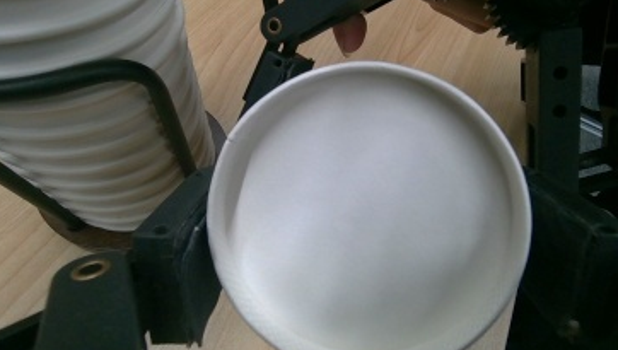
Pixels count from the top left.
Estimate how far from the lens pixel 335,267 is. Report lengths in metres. 0.080 metres.
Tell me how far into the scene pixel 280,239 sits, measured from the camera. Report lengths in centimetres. 8.1 centimetres.
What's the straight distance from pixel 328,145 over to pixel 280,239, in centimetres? 2.3 centimetres.
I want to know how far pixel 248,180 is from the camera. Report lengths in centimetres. 8.2 centimetres.
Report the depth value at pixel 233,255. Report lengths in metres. 0.080 metres.
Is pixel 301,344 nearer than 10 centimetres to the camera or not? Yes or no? Yes.
